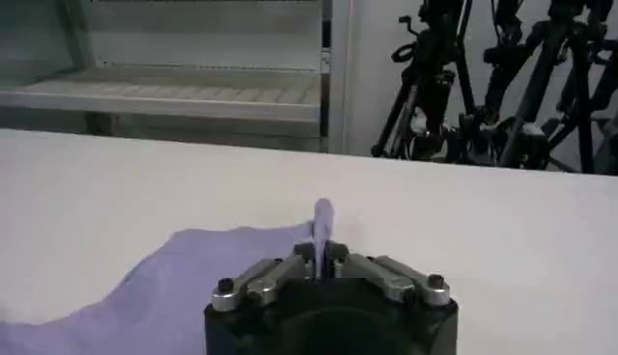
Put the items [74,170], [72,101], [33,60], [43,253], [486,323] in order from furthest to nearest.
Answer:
[33,60]
[72,101]
[74,170]
[43,253]
[486,323]

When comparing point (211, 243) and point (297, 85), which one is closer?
point (211, 243)

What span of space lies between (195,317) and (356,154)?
1.082 meters

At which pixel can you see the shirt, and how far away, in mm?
(194, 279), 202 mm

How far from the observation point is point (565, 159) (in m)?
1.111

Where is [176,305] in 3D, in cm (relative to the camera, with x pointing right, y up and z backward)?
(-8.0, -7.2, -18.7)

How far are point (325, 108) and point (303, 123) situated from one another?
1.518ft

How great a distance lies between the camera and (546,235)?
0.243m

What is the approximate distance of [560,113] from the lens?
91.0 centimetres

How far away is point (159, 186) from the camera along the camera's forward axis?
0.305 m

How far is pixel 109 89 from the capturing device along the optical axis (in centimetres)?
88.2

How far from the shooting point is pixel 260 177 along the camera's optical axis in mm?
320

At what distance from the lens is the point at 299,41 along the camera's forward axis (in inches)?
39.63

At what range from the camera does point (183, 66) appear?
1112mm

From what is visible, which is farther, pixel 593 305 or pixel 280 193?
pixel 280 193

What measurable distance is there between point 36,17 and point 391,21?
1.099 m

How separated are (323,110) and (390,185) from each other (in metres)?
0.351

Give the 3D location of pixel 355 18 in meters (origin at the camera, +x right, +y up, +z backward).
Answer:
(0.138, 0.527, -1.019)
